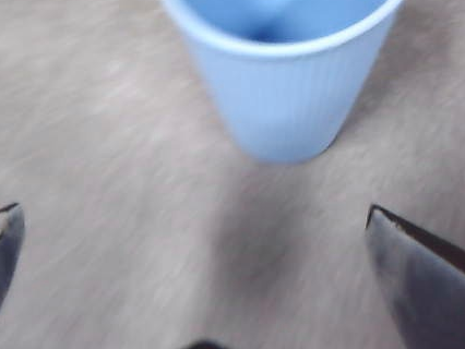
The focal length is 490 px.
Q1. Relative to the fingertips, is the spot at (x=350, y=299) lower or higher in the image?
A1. The spot at (x=350, y=299) is lower in the image.

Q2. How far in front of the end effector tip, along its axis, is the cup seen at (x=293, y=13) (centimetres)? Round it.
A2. Close to 11 centimetres.

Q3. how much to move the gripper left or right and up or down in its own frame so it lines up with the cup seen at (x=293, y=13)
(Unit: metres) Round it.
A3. The gripper should go 0.04 metres right and 0.04 metres up.

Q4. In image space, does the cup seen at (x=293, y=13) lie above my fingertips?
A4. Yes.

